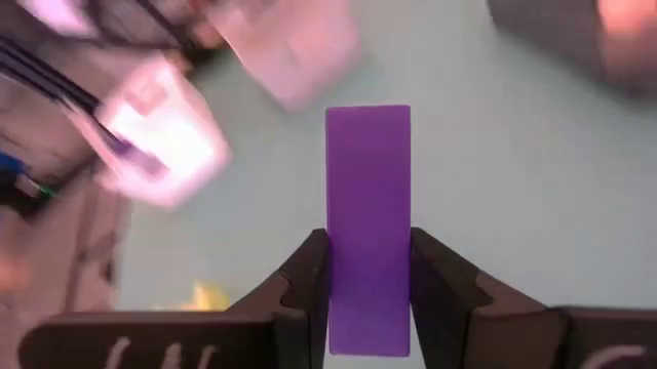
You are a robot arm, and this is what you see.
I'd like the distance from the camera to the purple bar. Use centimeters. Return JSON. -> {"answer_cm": 9.5}
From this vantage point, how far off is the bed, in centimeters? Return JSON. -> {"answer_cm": null}
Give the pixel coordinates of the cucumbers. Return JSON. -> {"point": null}
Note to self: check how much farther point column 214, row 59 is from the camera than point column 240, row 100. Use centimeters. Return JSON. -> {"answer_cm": 10.1}
